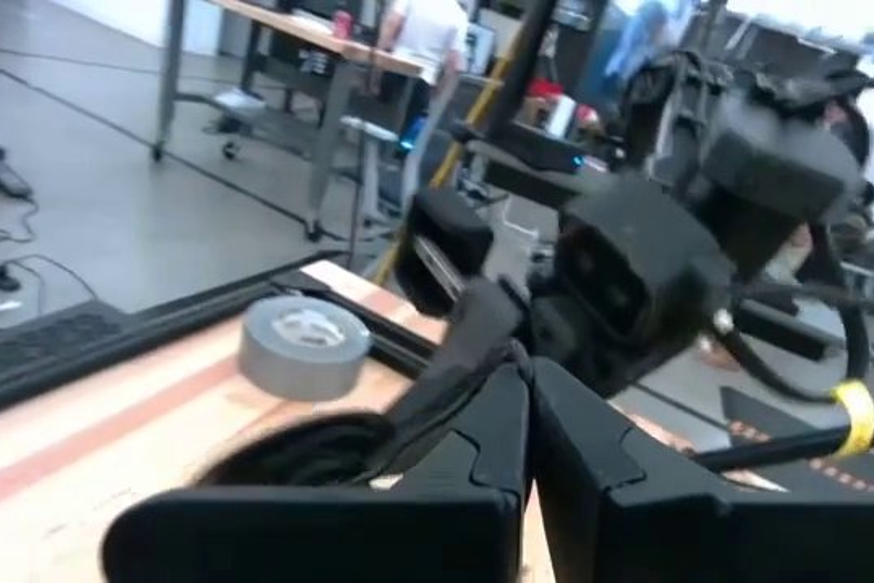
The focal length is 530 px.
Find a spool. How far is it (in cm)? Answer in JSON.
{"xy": [303, 348], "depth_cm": 53.8}
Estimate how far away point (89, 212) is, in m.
2.156
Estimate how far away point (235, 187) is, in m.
2.951
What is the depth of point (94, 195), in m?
2.309
